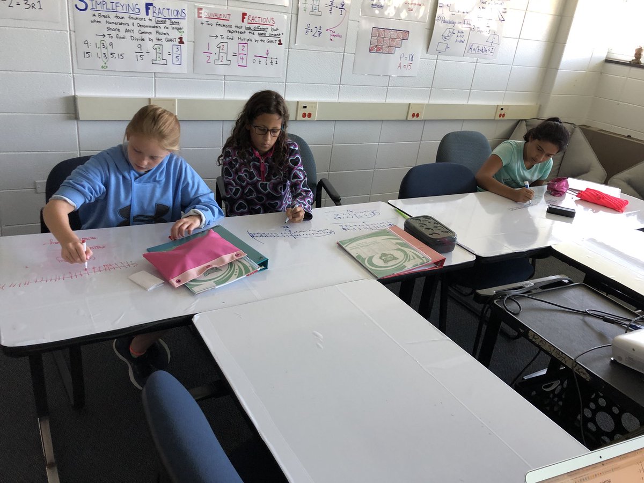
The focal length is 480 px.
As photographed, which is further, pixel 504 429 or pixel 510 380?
pixel 510 380

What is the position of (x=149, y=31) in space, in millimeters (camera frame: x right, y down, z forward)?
(-799, -976, 2250)

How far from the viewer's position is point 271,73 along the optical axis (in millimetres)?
2621

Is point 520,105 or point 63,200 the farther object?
point 520,105

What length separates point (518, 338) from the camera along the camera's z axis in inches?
97.4

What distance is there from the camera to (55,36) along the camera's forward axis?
6.84 ft

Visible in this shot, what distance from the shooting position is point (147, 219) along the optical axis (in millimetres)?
1729

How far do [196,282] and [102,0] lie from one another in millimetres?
1530

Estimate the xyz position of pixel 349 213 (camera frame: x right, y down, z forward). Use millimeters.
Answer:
(109, -113, 1941)

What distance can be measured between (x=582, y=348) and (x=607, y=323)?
190 millimetres

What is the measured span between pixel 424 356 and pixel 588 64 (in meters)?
3.44

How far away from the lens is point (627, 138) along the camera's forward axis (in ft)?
11.7

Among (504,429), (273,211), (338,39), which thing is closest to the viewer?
(504,429)

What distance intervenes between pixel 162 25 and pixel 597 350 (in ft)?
7.22

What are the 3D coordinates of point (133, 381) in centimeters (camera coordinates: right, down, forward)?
(-70, 52, 180)

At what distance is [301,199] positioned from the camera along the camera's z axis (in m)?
1.93

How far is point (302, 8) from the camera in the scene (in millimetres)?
2553

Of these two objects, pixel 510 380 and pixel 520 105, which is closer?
pixel 510 380

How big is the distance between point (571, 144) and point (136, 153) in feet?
10.8

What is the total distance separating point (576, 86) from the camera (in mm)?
3684

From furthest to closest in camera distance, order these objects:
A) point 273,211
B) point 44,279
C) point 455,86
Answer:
point 455,86 > point 273,211 > point 44,279

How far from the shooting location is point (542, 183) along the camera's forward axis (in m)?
2.74

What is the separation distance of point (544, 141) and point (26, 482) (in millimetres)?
2488
